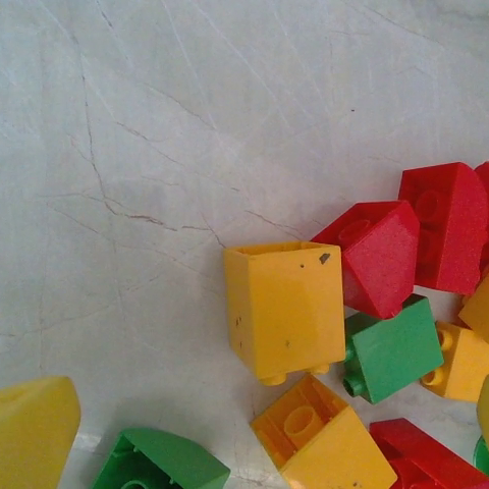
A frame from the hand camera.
How far must you still advance to be level with the orange brick at pixel (323, 441)?
22 mm
Is the yellow brick at pixel (282, 309) still farther away than 60 mm along the line the tool tip is pointing?
A: Yes
B: No
B
How far are the pincers' tips from the green brick at pixel (159, 466)?
A: 12 mm
B: 33 mm
C: 20 mm
D: 56 mm
D
Work out how far left or right the yellow brick at pixel (282, 309) is from the claw.
2 mm right
Relative to the gripper, how far over to the left or right is the orange brick at pixel (323, 441)?
15 mm right
